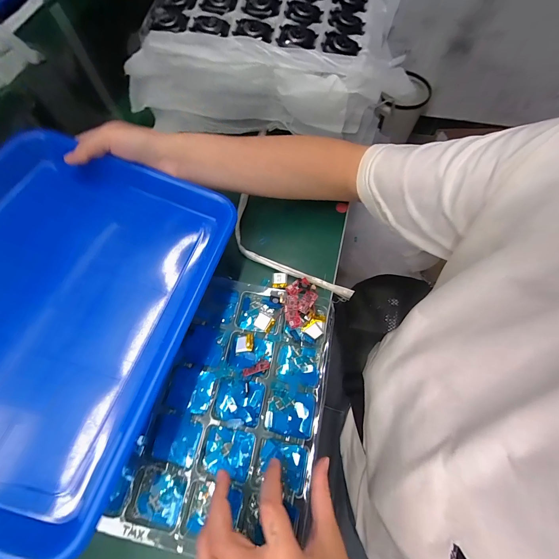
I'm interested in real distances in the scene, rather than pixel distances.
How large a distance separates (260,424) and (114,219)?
0.276 meters

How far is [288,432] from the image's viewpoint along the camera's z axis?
0.302 m

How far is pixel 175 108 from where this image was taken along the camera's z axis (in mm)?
425

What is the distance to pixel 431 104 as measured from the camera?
1.118m

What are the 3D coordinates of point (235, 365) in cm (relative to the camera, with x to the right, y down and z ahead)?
(-4.9, 9.6, 32.8)

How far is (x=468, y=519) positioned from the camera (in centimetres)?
18.5

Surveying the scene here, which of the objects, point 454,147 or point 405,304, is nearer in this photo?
point 454,147

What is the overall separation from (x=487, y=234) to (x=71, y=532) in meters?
0.372

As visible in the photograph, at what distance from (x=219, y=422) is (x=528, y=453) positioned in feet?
0.811

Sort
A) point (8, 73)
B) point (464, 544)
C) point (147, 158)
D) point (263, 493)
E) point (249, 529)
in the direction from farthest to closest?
point (8, 73), point (147, 158), point (249, 529), point (263, 493), point (464, 544)

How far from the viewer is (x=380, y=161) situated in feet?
1.023

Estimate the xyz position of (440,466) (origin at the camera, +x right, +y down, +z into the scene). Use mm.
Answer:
(117, 135, 213)

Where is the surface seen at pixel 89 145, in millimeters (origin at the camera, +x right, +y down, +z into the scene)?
(-197, -138, 303)

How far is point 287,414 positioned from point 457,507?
16.0cm

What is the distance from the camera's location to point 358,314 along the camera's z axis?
1.520ft

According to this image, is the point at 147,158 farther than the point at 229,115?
No

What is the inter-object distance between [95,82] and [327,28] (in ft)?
2.459

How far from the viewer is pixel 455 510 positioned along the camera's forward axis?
0.636 feet

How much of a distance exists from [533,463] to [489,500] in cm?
3.7

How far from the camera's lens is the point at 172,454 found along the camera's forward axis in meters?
0.296

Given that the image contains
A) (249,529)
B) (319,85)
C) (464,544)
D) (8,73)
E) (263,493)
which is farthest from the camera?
(8,73)

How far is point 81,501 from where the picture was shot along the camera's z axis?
0.721 feet

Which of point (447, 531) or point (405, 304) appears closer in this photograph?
point (447, 531)
